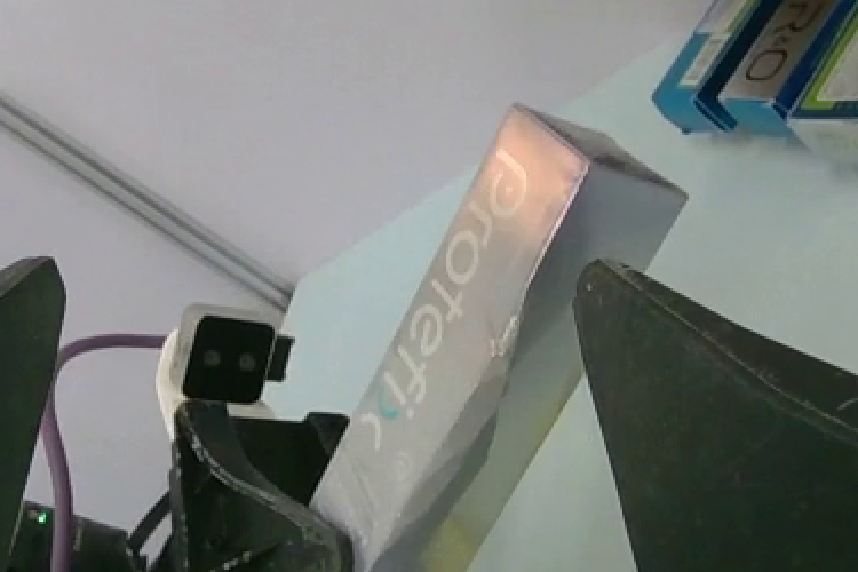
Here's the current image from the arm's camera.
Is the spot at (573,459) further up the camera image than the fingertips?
no
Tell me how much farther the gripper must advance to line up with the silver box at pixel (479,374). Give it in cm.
roughly 3.5 cm
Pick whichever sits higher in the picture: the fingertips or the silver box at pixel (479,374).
the fingertips
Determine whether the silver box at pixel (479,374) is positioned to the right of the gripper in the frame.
yes
